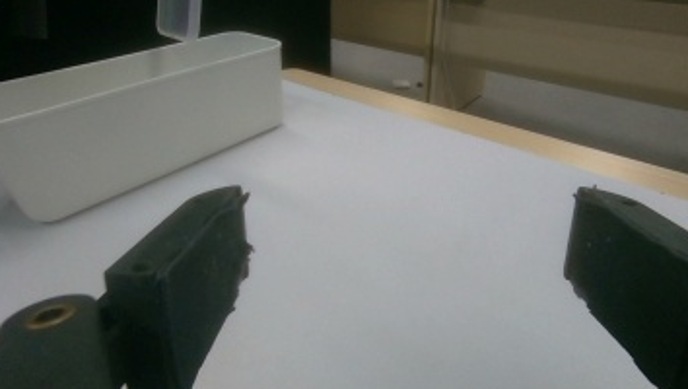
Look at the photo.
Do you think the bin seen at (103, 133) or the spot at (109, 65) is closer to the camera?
Looks like the bin seen at (103, 133).
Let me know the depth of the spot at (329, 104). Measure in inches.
21.7 in, roughly.
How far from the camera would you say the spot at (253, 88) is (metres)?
0.452 m from the camera.
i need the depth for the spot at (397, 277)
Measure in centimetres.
29.4 cm, roughly.
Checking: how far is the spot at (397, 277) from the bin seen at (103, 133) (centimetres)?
My estimate is 26.4 cm.
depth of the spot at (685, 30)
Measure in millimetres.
The camera is 1288 mm from the spot at (685, 30).
